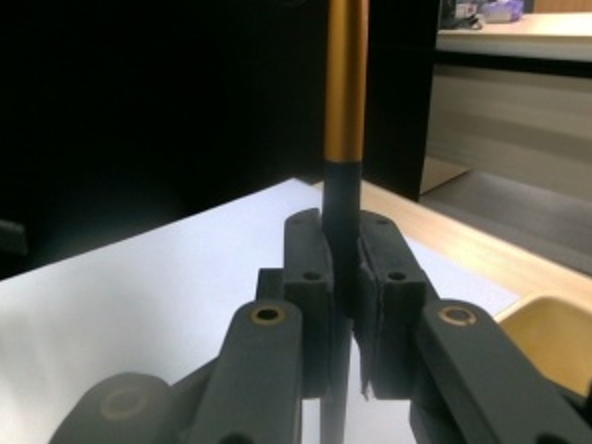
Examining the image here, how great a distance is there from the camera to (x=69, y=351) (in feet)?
1.300

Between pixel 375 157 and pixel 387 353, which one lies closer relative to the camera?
pixel 387 353

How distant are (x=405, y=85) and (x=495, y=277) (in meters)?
0.973

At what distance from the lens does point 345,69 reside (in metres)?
0.081

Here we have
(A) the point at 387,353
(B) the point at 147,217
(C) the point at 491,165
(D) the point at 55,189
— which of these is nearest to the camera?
(A) the point at 387,353

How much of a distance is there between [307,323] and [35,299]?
0.492 m

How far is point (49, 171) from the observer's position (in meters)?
0.867

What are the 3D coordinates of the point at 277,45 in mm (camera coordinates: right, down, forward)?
(-46, -433, 1054)

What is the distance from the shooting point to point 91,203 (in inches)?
36.67

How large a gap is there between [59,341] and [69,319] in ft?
0.105

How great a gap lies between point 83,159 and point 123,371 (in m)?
0.656

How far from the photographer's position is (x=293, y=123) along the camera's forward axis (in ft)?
3.787

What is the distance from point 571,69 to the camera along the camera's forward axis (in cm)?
91.3

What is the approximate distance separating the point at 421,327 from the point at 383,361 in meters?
0.012

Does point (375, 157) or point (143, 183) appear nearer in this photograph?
point (143, 183)

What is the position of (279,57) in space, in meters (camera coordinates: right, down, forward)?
(-0.042, -0.408, 1.068)

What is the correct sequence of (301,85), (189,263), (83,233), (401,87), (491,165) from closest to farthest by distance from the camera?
1. (189,263)
2. (83,233)
3. (301,85)
4. (401,87)
5. (491,165)

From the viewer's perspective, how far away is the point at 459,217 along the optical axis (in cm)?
181.3

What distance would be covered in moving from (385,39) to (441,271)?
0.985 meters

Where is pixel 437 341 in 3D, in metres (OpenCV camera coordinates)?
(0.021, 0.018, 0.064)

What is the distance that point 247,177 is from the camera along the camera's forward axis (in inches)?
44.50

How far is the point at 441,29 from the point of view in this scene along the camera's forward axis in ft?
5.358

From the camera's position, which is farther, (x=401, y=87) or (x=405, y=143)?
(x=405, y=143)
